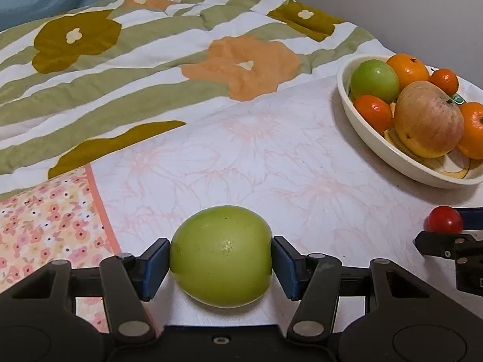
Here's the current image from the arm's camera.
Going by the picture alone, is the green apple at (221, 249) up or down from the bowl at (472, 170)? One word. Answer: down
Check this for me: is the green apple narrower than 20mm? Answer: No.
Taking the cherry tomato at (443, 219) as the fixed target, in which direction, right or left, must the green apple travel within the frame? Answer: right
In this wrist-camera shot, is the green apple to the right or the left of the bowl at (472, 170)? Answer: left
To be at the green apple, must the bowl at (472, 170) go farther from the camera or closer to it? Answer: closer
